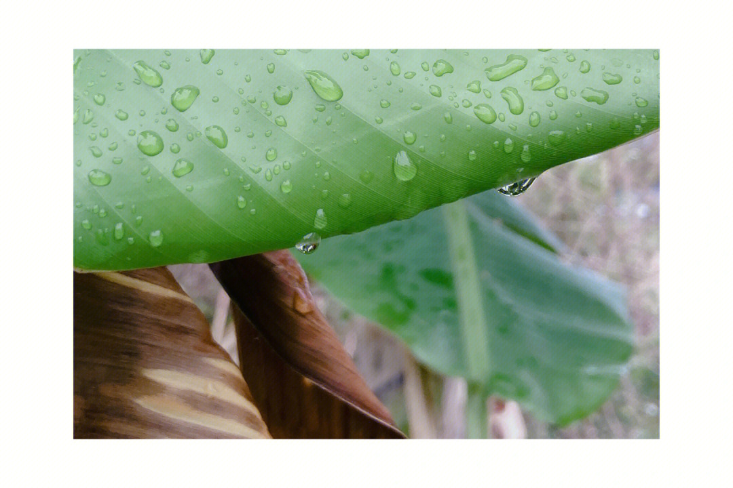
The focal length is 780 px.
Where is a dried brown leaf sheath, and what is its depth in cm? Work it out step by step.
Location: (152, 362)
Opposite edges: (74, 293), (254, 438)
Size in pixels = √((254 - 74)² + (438 - 293)²) = 231 px
True size ≈ 9.3 cm
Distance = focal length · true size / size in pixels = 780 · 9.3 / 231 = 31.4 cm
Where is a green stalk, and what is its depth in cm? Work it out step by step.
Location: (469, 314)
Opposite edges: (458, 200), (482, 438)
Size in pixels = √((482 - 458)² + (438 - 200)²) = 239 px
True size ≈ 15.1 cm
Distance = focal length · true size / size in pixels = 780 · 15.1 / 239 = 49.3 cm
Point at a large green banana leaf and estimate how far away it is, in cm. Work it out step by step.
Location: (320, 141)
Opposite edges: (74, 172), (654, 93)
Size in pixels = √((654 - 74)² + (172 - 93)²) = 585 px
True size ≈ 20.6 cm
Distance = focal length · true size / size in pixels = 780 · 20.6 / 585 = 27.5 cm
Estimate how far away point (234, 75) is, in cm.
28.4
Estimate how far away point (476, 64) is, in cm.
28.7
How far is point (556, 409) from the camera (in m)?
0.513
